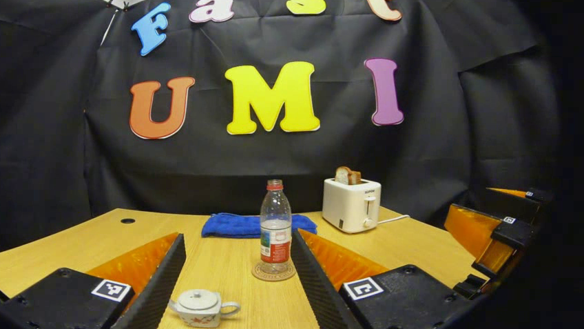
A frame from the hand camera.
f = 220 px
How far from the surface at column 315, row 217 is the surface at column 270, row 92? A rough figure will do. Tell me briefly.
approx 21 inches
When you look at this photo, can you tell me which of the two, the surface at column 409, row 245 or the surface at column 199, row 81, is positioned farther away from the camera that took it? Tell me briefly.
The surface at column 199, row 81.
distance the surface at column 102, row 284 and the surface at column 199, row 81
A rough figure will do. Tell me briefly.
Straight line: 35 inches.
The surface at column 215, row 195 to the surface at column 153, row 202, how far? A rough figure will do. Tell me briefly.
It's about 11 inches.
So how far away from us is the surface at column 315, row 217 in this picture? A rough figure will do. Tell me briefly.
The camera is 30 inches from the surface at column 315, row 217.
Which one is more distant from the lens: the surface at column 102, row 284 or the surface at column 215, row 195? Tell me briefly.
The surface at column 215, row 195, by depth.
the depth at the surface at column 270, row 92? A rough figure will do. Tell me briefly.
30 inches from the camera.
If I'm looking through this camera, how far away is the surface at column 153, row 202? A rough figure will do. Tell me briefly.
I'd say 29 inches.
